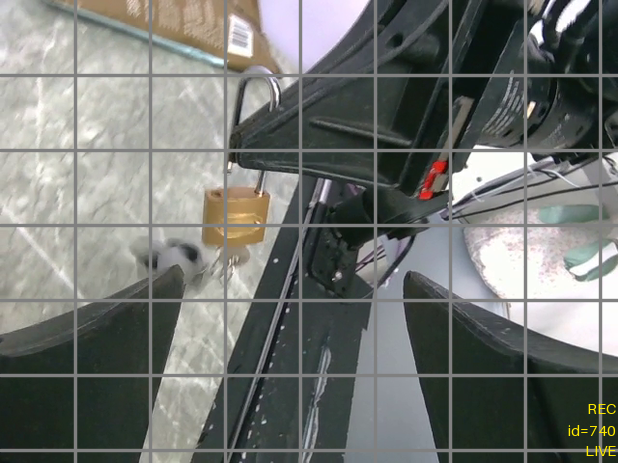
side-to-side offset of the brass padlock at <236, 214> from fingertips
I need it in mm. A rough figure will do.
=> left 28 mm
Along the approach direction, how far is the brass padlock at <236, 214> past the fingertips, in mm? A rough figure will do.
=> 38 mm
